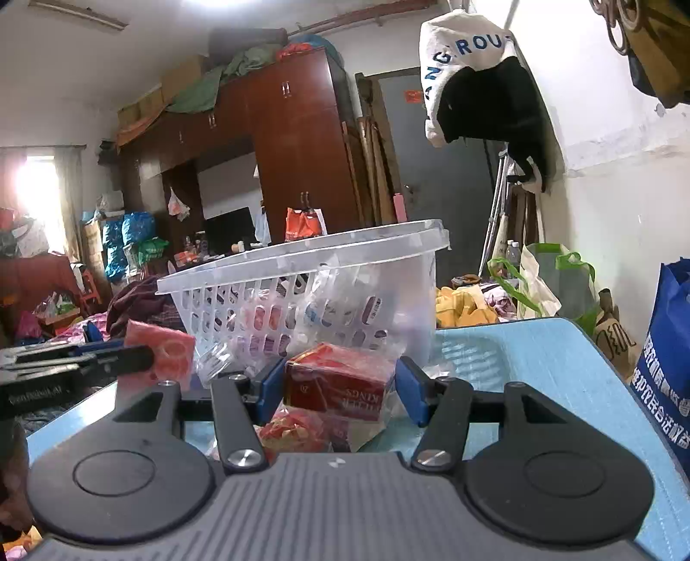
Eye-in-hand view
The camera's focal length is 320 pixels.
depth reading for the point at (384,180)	2.6 m
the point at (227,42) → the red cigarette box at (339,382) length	3.4 m
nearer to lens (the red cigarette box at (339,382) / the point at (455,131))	The red cigarette box at (339,382)
